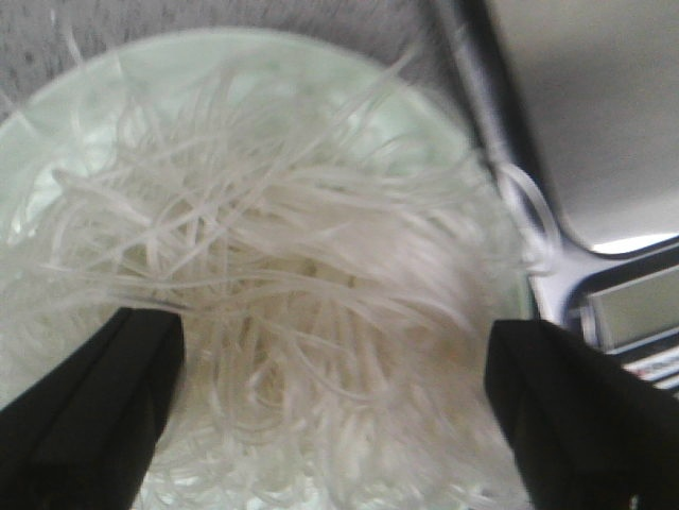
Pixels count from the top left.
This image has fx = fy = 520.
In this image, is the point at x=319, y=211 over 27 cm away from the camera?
no

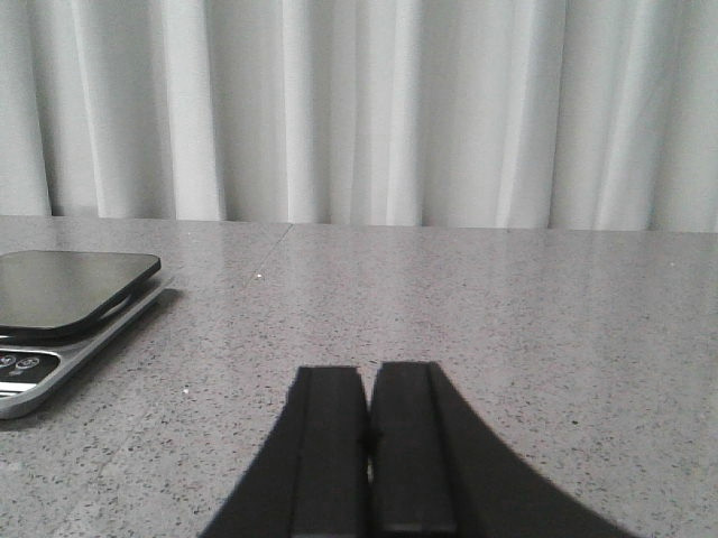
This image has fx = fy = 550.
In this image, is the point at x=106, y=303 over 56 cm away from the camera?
no

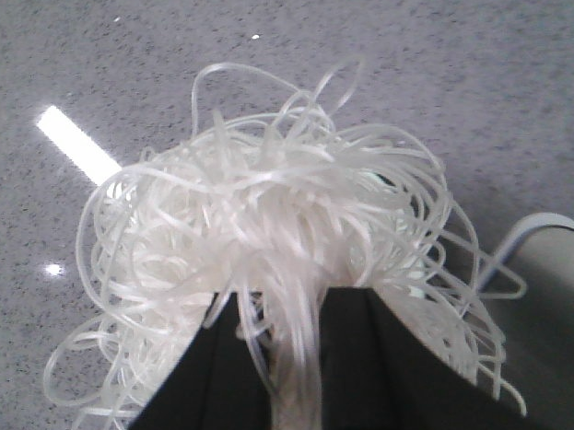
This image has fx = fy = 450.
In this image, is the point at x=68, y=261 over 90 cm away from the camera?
no

